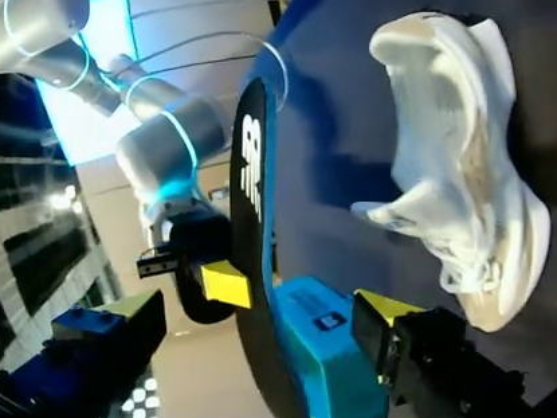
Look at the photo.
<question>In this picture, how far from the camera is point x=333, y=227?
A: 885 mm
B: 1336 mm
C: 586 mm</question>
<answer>C</answer>
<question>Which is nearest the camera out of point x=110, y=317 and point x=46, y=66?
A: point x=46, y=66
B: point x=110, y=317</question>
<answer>B</answer>
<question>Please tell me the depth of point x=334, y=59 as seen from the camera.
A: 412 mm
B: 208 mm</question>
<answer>A</answer>
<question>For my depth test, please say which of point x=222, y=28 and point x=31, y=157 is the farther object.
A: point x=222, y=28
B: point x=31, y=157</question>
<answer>B</answer>
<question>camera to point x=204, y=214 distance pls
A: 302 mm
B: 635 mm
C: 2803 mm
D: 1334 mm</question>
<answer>A</answer>
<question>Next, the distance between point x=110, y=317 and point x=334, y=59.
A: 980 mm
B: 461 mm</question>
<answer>B</answer>
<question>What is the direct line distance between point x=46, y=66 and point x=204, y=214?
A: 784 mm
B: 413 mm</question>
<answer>B</answer>
